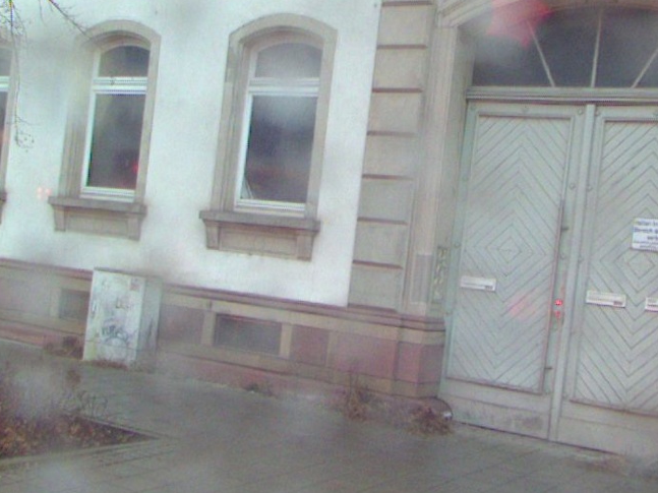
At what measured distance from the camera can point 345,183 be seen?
10416mm

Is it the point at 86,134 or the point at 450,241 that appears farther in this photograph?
the point at 86,134

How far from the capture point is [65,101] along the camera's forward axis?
1261cm

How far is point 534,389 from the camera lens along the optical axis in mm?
9702

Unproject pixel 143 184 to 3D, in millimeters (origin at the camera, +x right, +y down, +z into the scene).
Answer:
(-2187, -702, 11782)

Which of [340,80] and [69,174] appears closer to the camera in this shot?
[340,80]

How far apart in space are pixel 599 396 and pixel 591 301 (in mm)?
861

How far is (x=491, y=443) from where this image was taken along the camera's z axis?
904cm

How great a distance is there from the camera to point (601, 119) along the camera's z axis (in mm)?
9578

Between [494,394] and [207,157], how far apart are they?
4.11 m

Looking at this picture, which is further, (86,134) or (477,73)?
(86,134)

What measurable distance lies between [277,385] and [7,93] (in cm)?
578

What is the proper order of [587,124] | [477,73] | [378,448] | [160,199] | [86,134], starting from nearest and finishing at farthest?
1. [378,448]
2. [587,124]
3. [477,73]
4. [160,199]
5. [86,134]

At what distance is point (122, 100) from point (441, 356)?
5.00 meters

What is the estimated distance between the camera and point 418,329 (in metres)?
9.87

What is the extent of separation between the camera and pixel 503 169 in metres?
10.1

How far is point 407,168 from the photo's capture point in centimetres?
999

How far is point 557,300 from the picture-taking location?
961 cm

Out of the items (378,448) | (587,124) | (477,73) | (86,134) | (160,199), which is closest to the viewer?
(378,448)

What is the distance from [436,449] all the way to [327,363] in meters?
2.01

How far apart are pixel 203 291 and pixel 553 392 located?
13.2 ft

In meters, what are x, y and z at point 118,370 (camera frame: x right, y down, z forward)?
(-2.35, 1.33, 11.13)

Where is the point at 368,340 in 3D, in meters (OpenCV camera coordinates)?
(0.39, 0.90, 10.05)
